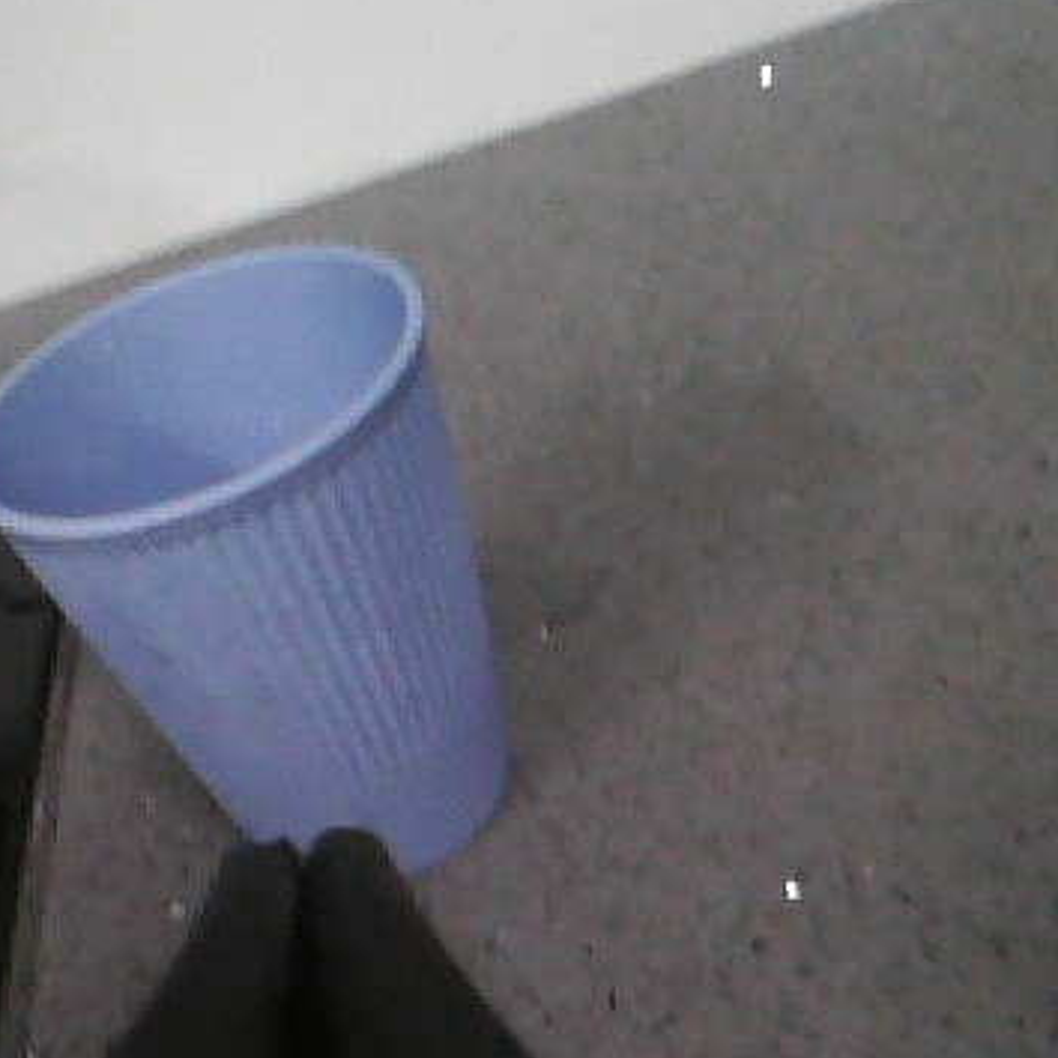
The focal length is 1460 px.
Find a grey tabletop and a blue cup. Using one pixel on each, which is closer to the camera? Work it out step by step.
Grey tabletop: pixel (871, 614), depth: about 29.7 cm
Blue cup: pixel (258, 551), depth: about 22.1 cm
Comparison: 22.1 < 29.7
Answer: blue cup
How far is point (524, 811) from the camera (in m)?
0.287
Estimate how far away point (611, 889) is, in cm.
26.5
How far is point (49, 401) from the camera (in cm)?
27.4
